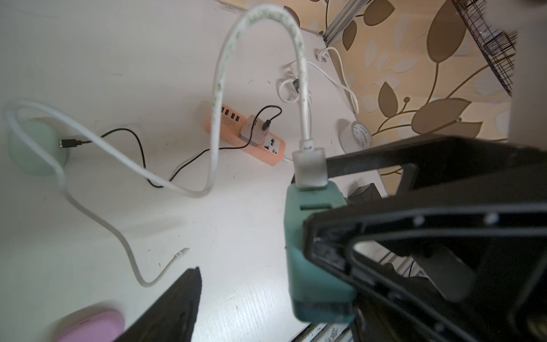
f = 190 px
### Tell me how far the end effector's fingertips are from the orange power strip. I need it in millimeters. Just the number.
291

